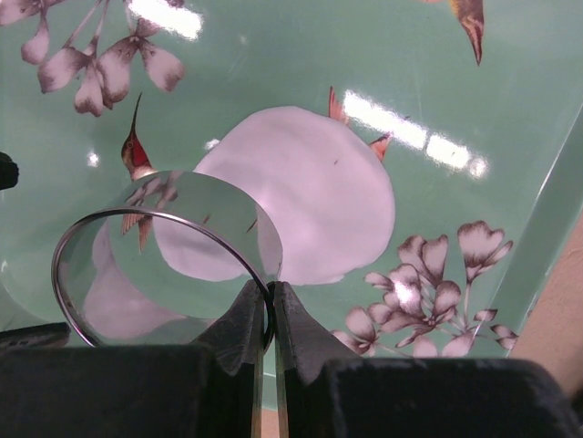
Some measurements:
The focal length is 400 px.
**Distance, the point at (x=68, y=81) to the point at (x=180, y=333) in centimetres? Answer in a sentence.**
The straight-line distance between the point at (x=68, y=81) and the point at (x=180, y=333) is 14.3 cm.

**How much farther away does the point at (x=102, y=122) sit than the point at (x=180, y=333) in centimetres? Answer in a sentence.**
The point at (x=102, y=122) is more remote from the camera than the point at (x=180, y=333) by 3.0 cm.

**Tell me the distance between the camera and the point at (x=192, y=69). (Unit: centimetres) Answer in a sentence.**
In camera coordinates, the point at (x=192, y=69) has a depth of 19.8 cm.

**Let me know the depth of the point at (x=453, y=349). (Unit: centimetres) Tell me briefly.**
The depth at the point at (x=453, y=349) is 23.9 cm.

